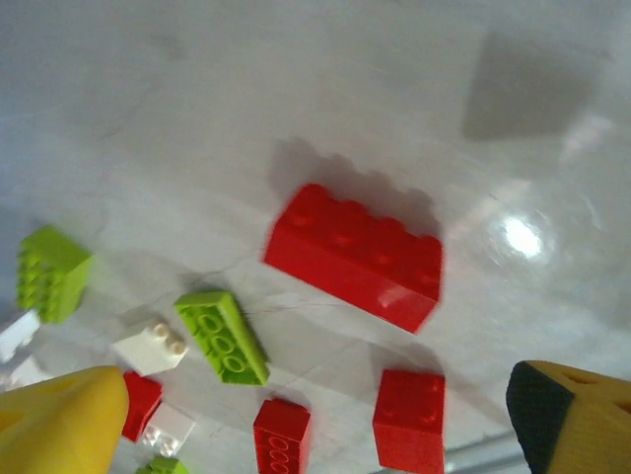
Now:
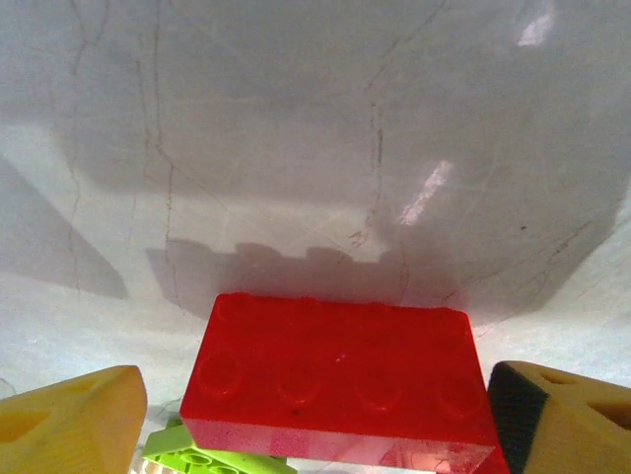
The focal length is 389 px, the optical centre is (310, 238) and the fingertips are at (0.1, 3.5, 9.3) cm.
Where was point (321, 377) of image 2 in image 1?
[355, 238]
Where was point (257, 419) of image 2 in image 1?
[317, 244]
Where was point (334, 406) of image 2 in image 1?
[359, 252]
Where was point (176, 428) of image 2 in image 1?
[207, 293]
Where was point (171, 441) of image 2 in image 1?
[202, 299]
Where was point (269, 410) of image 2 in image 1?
[324, 242]
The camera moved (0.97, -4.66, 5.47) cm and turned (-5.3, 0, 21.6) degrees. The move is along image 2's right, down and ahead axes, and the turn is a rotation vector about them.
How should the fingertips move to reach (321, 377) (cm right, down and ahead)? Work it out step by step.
In image 1: (355, 238)
Lens distortion: small
With the camera's turn undone = (355, 238) rotated by (5.3, 0, -21.6) degrees = (345, 186)
Disparity in y = 186 − 377 = -191 px
Pixels from centre = 186 − 238 = -52 px
Depth = (focal length × move down − pixels from centre × move ahead) ÷ disparity = (389 × (-4.66) − (-52) × 5.47) ÷ (-191) = (-1812.74 − (-284.44)) ÷ (-191) = -1528.3 ÷ (-191) = 8.0 cm
Right of the camera = (x − centre x) × depth ÷ focal length = (321 − 310) × 8.0 ÷ 389 = 0.2 cm
Down from the camera = (y − centre y) × depth ÷ focal length = (377 − 238) × 8.0 ÷ 389 = 2.9 cm
From the fingertips = (right, down, depth) − fingertips = (0.2, 2.9, 8.0) − (0.1, 3.5, 9.3) = (0.1, -0.6, -1.3) cm
Between the fingers? maybe
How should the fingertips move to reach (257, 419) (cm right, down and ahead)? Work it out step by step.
In image 1: (317, 244)
Lens distortion: small
With the camera's turn undone = (317, 244) rotated by (5.3, 0, -21.6) degrees = (312, 206)
Disparity in y = 206 − 419 = -213 px
Pixels from centre = 206 − 238 = -32 px
Depth = (focal length × move down − pixels from centre × move ahead) ÷ disparity = (389 × (-4.66) − (-32) × 5.47) ÷ (-213) = (-1812.74 − (-175.04)) ÷ (-213) = -1637.7 ÷ (-213) = 7.7 cm
Right of the camera = (x − centre x) × depth ÷ focal length = (257 − 310) × 7.7 ÷ 389 = -1.0 cm
Down from the camera = (y − centre y) × depth ÷ focal length = (419 − 238) × 7.7 ÷ 389 = 3.6 cm
From the fingertips = (right, down, depth) − fingertips = (-1.0, 3.6, 7.7) − (0.1, 3.5, 9.3) = (-1.1, 0.1, -1.6) cm
Between the fingers? yes
